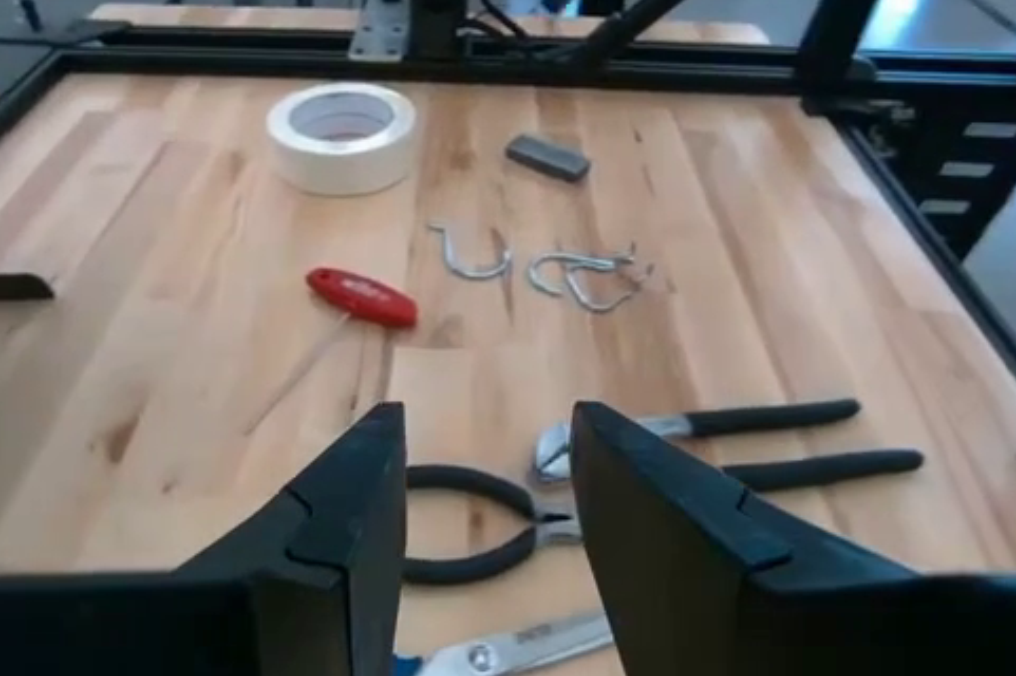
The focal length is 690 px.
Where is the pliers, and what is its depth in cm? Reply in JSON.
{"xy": [818, 472], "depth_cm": 33.7}
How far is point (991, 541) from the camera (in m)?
0.320
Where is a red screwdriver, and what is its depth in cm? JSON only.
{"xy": [368, 303], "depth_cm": 41.7}
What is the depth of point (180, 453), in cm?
35.2
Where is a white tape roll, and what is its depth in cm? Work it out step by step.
Position in the image: (339, 125)
Edge pixels: (273, 139), (412, 139)
Size in the image = 412 - 273 = 139 px
Physical size ≈ 10.5 cm
Distance = focal length * physical size / size in the image = 690 * 10.5 / 139 = 52.1 cm
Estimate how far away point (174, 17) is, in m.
0.761
